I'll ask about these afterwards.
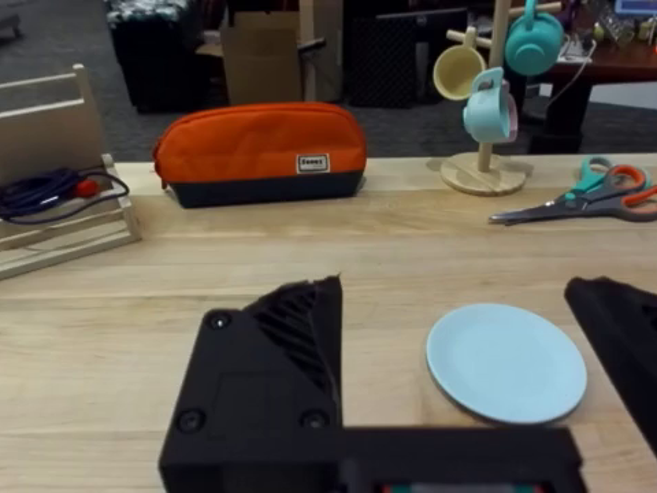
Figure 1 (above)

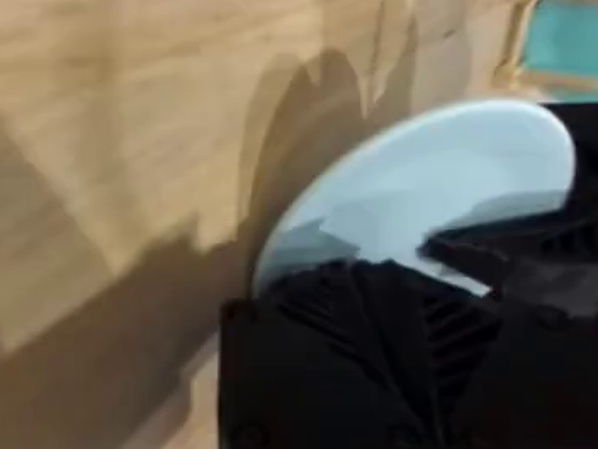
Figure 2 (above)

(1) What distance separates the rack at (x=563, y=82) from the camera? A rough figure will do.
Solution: 54 centimeters.
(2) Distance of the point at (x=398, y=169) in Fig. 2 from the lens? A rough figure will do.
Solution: 19 centimeters.
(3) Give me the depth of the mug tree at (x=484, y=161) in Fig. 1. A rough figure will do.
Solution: 59 centimeters.
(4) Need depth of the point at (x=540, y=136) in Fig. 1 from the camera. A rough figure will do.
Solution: 151 centimeters.
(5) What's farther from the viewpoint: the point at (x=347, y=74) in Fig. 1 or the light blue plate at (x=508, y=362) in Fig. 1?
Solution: The point at (x=347, y=74) in Fig. 1.
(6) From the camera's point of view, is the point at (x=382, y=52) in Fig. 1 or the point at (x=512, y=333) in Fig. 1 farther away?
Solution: The point at (x=382, y=52) in Fig. 1.
